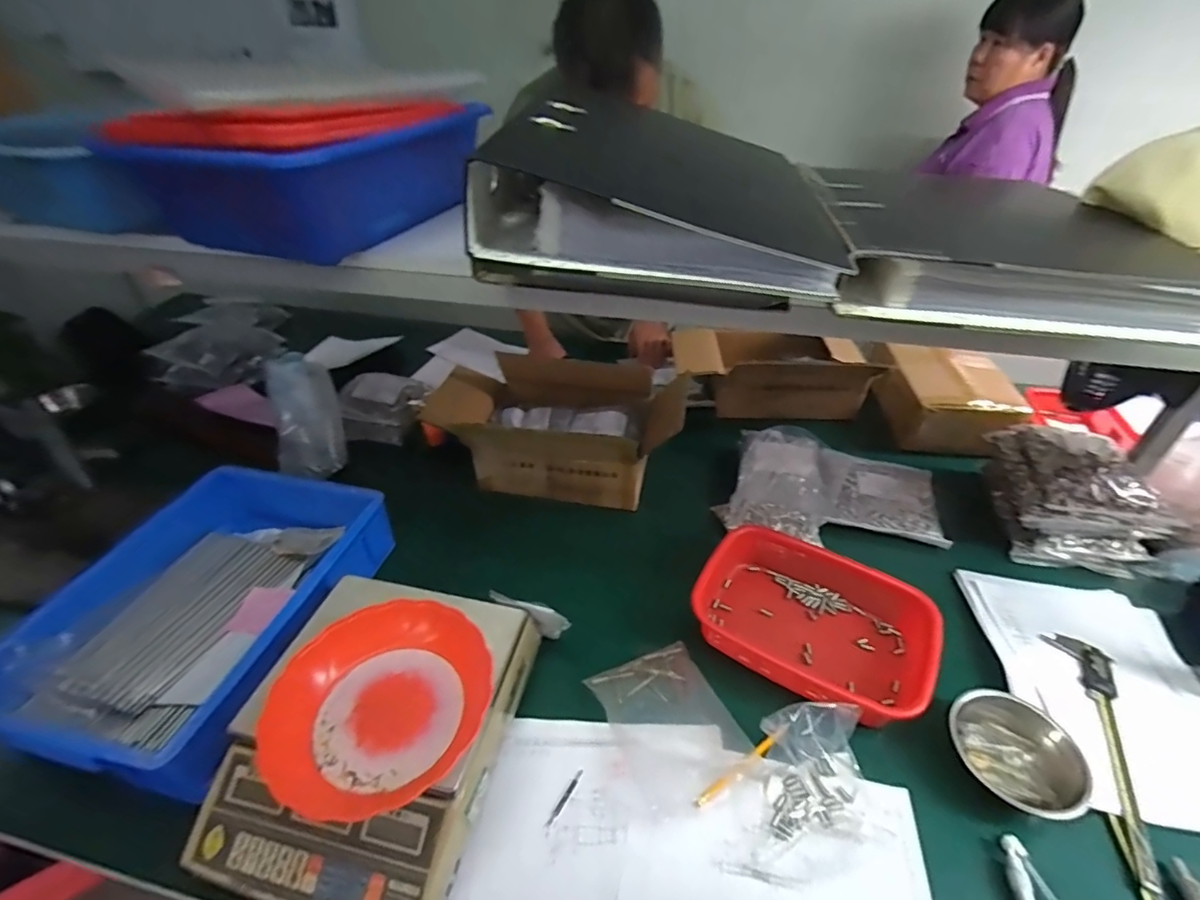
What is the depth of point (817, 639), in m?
0.712
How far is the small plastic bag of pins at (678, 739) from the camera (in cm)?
65.6
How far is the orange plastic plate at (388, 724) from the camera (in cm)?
56.2
